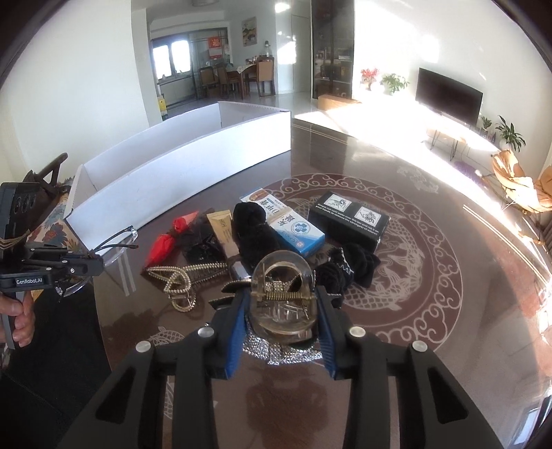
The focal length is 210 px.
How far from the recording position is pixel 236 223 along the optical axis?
0.25m

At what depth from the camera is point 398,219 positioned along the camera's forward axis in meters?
0.30

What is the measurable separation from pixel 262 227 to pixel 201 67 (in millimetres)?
5814

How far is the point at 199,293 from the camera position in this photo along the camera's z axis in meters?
0.23

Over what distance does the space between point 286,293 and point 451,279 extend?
0.26m

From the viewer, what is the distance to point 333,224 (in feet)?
0.86

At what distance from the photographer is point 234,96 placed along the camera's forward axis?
3814 mm

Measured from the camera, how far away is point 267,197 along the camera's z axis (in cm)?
30.8

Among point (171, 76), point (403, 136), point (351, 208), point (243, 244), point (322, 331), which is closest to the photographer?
point (322, 331)

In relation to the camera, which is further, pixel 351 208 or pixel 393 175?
pixel 393 175

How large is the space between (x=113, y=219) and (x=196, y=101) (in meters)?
5.32

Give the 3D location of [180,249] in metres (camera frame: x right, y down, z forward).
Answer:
(-0.139, 0.018, 0.276)

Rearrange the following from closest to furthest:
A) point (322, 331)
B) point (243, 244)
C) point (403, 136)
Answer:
point (322, 331), point (243, 244), point (403, 136)

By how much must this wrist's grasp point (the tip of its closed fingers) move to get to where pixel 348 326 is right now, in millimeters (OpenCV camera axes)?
(28, 1, -50)

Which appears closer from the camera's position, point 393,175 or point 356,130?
point 393,175

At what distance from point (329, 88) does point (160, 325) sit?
3.62 m

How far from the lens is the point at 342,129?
2113 millimetres

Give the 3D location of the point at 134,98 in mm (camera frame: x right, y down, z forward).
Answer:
(-1443, -1371, 1406)

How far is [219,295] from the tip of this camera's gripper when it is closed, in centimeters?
12.4

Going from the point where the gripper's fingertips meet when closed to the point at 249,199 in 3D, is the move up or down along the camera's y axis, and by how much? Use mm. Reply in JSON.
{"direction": "up", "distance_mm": 92}

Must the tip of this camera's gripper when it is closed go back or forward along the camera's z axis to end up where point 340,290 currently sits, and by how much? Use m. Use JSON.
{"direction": "forward", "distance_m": 0.070}

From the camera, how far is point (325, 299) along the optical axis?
10.1cm

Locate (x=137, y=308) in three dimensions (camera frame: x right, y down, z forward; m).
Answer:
(-0.179, 0.091, 0.213)

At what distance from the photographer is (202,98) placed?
4155 millimetres

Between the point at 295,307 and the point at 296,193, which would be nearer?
the point at 295,307

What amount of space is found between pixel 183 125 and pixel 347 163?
48.6 cm

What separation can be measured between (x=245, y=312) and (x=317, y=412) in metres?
0.13
